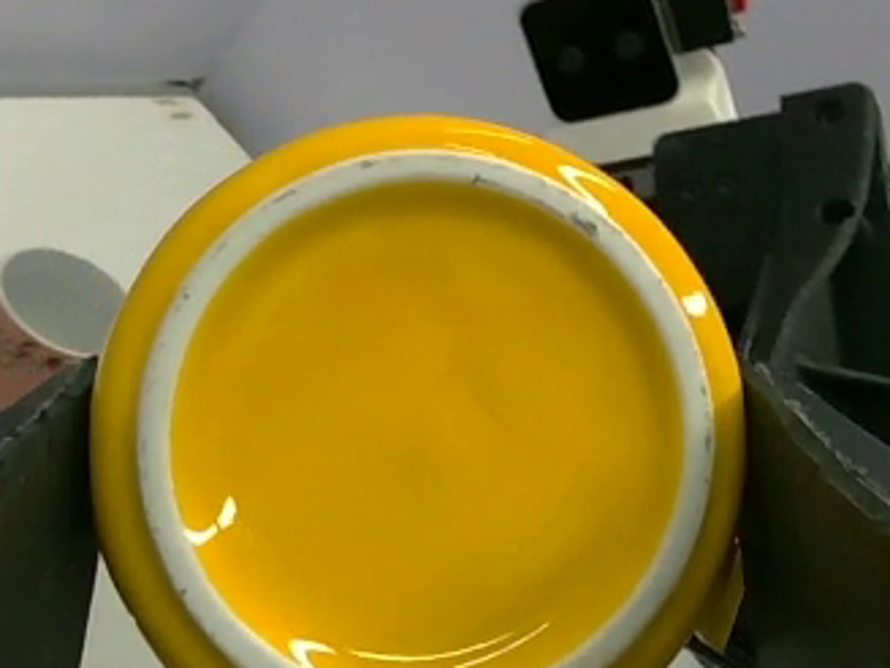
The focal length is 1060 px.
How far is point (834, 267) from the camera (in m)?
0.25
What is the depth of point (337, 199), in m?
0.13
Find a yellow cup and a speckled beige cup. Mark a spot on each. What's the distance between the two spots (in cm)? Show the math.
Yellow cup: at (421, 397), depth ≈ 12.7 cm
Speckled beige cup: at (42, 316), depth ≈ 56.4 cm
Gap across the image ≈ 23.0 cm
Depth gap = 56.4 − 12.7 = 43.7 cm
Distance = √(gap across the image² + depth gap²) = √(23.0² + 43.7²) = 49.4 cm
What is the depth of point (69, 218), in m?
0.77
